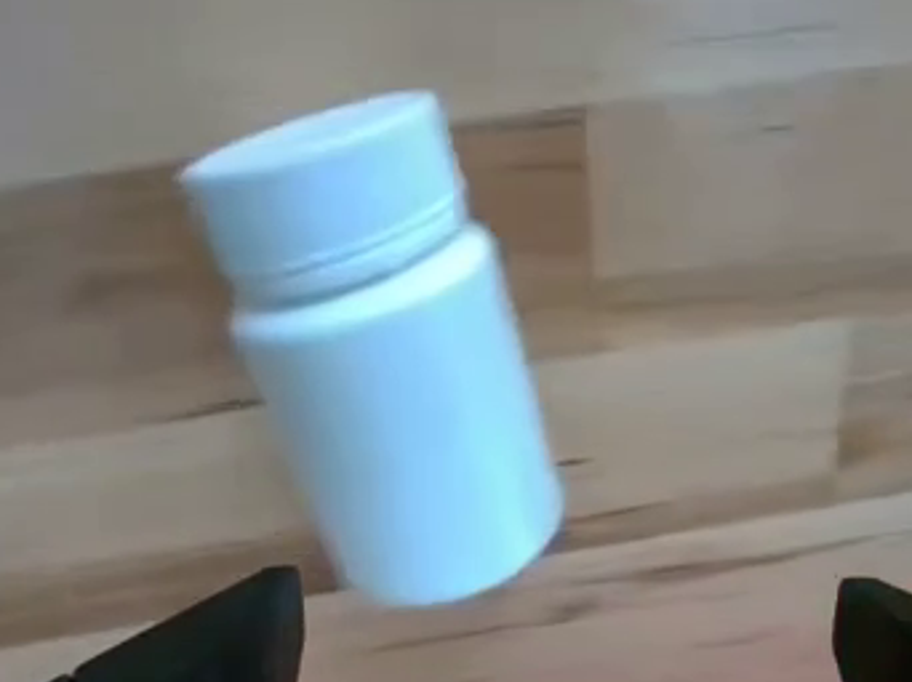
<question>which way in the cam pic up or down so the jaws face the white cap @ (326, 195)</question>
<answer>up</answer>
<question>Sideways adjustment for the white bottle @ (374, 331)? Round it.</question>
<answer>1 inch left</answer>
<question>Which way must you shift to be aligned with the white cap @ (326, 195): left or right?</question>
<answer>left</answer>
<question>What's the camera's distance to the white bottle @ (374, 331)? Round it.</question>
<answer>4 inches</answer>
